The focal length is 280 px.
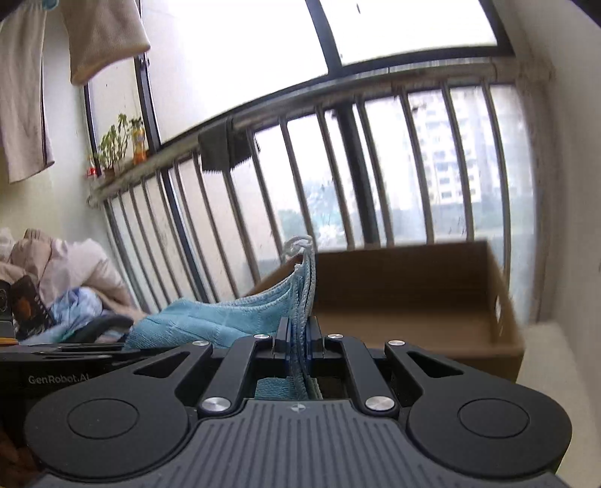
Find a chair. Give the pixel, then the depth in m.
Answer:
(68, 278), 0.455 m

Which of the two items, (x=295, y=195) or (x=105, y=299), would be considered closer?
(x=105, y=299)

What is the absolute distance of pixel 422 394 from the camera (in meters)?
0.058

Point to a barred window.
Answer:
[338,180]

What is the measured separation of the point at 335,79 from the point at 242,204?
1.679 ft

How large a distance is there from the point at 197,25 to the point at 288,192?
0.850 metres

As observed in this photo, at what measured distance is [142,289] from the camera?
1.400m

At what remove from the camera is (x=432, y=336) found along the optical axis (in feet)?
1.269

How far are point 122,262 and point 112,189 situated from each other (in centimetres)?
43.8

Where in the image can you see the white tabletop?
(548, 375)

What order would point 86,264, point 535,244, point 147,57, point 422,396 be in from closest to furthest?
point 422,396 → point 86,264 → point 535,244 → point 147,57

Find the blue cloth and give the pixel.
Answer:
(210,319)

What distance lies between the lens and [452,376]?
0.206ft

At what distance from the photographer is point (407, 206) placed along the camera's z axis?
0.730 meters

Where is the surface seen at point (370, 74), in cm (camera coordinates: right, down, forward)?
(19.8, -49.3, 62.0)

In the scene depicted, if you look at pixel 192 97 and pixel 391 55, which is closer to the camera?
pixel 391 55

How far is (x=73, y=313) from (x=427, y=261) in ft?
2.156

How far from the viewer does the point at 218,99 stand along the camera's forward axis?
900mm

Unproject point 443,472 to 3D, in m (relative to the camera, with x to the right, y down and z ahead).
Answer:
(0.027, 0.039, 0.034)

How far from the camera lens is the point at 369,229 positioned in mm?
823

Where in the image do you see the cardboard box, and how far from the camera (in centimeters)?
[413,300], 47.5 centimeters

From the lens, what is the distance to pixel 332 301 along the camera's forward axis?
565 millimetres
